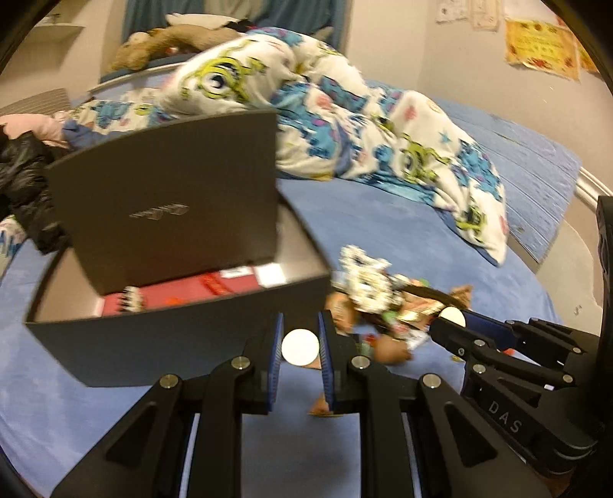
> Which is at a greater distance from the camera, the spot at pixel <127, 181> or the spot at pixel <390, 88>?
The spot at pixel <390, 88>
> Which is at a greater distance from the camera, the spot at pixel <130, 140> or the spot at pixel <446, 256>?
The spot at pixel <446, 256>
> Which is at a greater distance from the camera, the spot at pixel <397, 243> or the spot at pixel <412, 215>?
The spot at pixel <412, 215>
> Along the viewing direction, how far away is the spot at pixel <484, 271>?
395 millimeters
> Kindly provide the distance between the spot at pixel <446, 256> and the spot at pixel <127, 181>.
563 millimeters
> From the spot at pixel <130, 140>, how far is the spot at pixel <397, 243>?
477 millimeters
